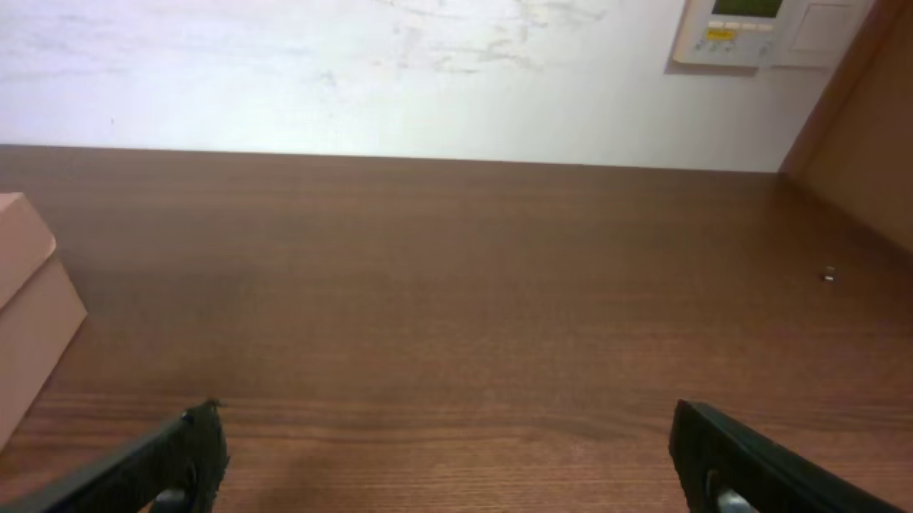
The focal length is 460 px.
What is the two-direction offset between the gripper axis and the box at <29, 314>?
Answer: Left: 254 mm, down: 75 mm.
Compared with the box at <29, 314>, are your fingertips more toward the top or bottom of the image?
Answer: Bottom.
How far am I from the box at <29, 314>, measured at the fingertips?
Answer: 310 mm.
